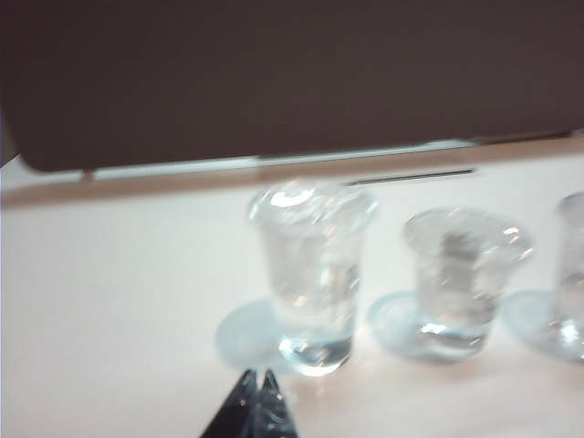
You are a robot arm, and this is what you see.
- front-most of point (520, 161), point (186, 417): Point (186, 417)
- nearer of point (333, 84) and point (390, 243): Point (390, 243)
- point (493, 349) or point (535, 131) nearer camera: Point (493, 349)
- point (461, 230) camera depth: 34.9 cm
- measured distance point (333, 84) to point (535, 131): 46.1 cm
